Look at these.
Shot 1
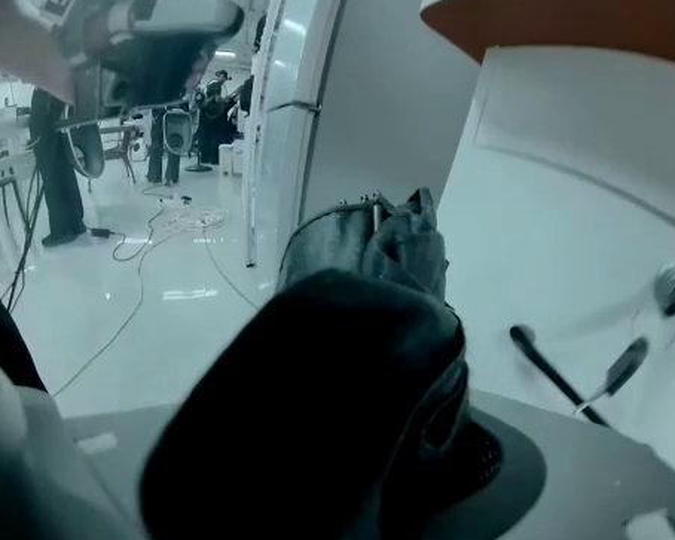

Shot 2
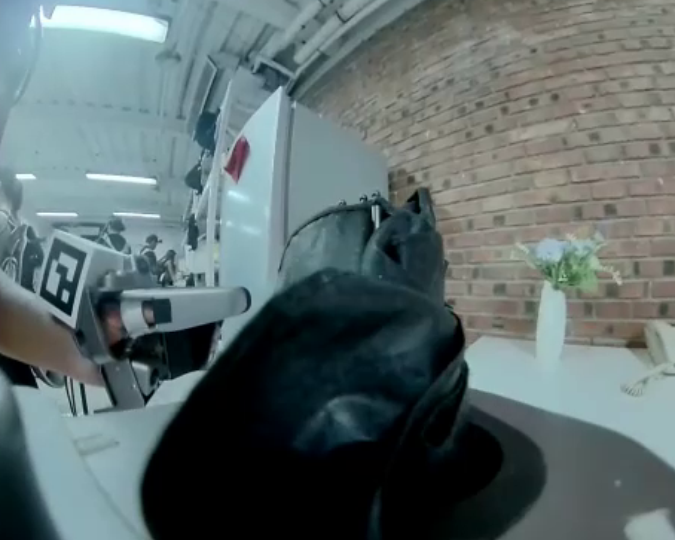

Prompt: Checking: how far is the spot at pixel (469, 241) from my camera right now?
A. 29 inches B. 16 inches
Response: A.

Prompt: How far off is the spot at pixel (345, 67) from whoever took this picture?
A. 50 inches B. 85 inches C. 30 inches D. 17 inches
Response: A.

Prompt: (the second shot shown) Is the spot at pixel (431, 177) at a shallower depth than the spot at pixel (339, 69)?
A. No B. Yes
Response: B.

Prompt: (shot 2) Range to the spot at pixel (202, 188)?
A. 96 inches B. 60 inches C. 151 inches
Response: B.

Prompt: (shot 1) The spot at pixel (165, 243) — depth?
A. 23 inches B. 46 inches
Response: B.

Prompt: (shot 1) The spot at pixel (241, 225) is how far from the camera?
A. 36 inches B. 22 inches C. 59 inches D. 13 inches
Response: C.

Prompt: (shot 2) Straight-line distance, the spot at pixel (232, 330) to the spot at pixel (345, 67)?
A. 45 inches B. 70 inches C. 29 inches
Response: B.

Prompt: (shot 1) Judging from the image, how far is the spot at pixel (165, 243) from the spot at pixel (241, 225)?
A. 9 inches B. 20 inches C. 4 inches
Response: B.

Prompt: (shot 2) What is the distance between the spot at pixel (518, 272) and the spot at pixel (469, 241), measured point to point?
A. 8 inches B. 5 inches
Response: A.

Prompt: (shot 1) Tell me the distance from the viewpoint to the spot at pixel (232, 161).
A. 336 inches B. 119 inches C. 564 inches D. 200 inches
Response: B.

